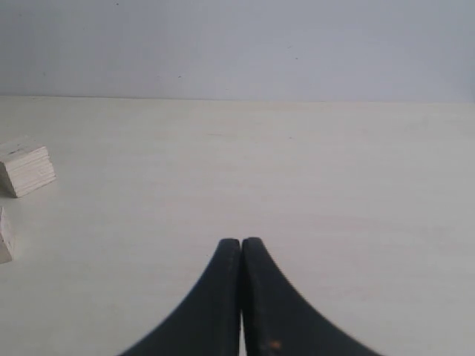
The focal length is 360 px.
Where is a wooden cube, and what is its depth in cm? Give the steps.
Location: (26, 165)
Opposite edges: (15, 140), (31, 191)
Size in pixels = √((31 - 15)² + (191 - 140)²) = 53 px
True size ≈ 6.4 cm
Depth = focal length × true size / size in pixels = 360 × 6.4 / 53 = 43.5 cm
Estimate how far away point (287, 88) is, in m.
0.663
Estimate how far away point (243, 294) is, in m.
0.099
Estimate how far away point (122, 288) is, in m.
0.326
